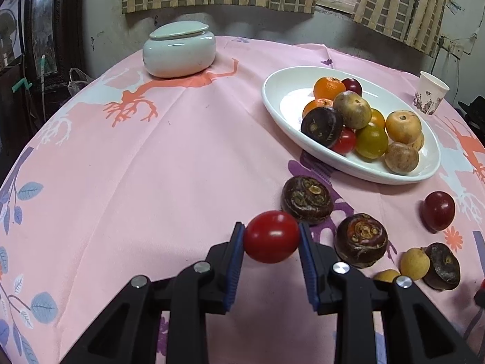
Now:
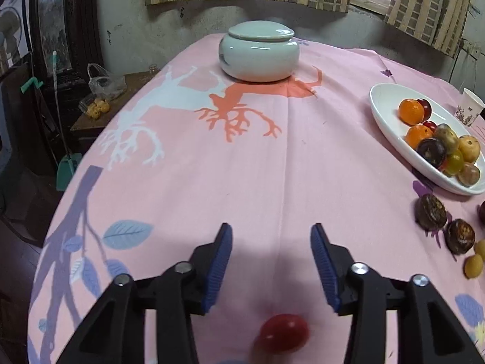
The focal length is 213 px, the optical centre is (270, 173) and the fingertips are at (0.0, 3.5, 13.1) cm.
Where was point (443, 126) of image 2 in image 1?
[345, 93]
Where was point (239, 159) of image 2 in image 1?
[111, 139]
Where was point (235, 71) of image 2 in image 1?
[152, 69]
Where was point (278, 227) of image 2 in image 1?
[107, 202]
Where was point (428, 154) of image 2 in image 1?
[314, 126]
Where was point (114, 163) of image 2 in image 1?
[40, 145]
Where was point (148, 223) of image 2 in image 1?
[41, 184]
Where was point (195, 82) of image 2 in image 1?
[119, 81]
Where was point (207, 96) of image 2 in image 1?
[121, 93]
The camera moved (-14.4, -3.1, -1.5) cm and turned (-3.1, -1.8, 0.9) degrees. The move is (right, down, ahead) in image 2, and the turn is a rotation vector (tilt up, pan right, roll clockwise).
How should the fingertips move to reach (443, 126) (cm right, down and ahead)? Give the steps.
Same point in image 1: (345, 93)
Lens distortion: too large to triangulate
Depth ~ 20.0 cm
Right of the camera ~ 22.1 cm
Down from the camera ~ -6.1 cm
From the fingertips = (right, down, depth) - fingertips = (22.1, -6.1, 20.0) - (0.0, 3.5, 13.1) = (22.1, -9.6, 6.9) cm
Between the fingers? no
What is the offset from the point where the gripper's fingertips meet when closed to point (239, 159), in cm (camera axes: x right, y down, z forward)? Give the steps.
Same point in image 1: (111, 139)
Lens distortion: too large to triangulate
Depth ~ 20.7 cm
Right of the camera = (x - centre x) * depth / focal length = (239 - 270) * 20.7 / 213 = -3.0 cm
Down from the camera = (y - centre y) * depth / focal length = (159 - 173) * 20.7 / 213 = -1.4 cm
From the fingertips = (right, down, depth) - fingertips = (-3.0, -1.4, 20.7) - (0.0, 3.5, 13.1) = (-3.0, -4.9, 7.6) cm
Between the fingers? no
